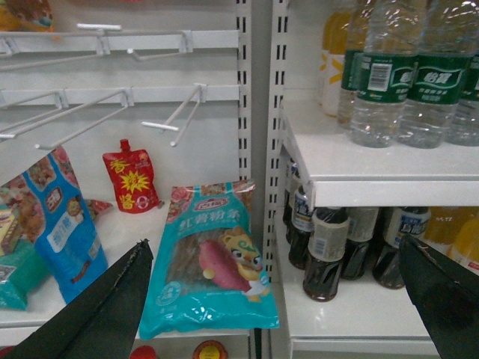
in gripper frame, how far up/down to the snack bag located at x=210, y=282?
29.2 centimeters down.
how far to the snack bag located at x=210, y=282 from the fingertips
Around 38.7 centimeters.
